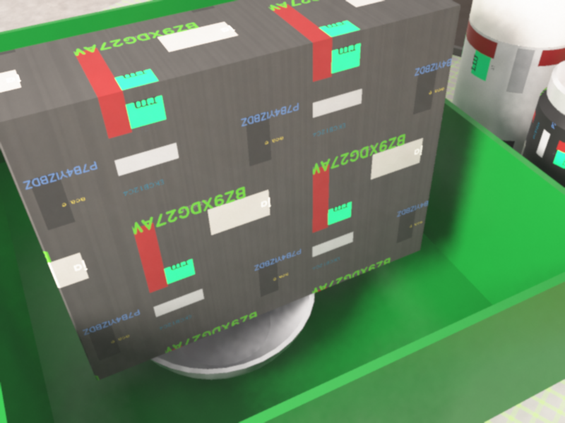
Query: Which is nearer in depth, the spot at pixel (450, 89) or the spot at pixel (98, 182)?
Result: The spot at pixel (98, 182)
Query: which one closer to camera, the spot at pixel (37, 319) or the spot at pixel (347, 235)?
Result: The spot at pixel (347, 235)
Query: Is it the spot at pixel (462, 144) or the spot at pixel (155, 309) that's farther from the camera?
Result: The spot at pixel (462, 144)
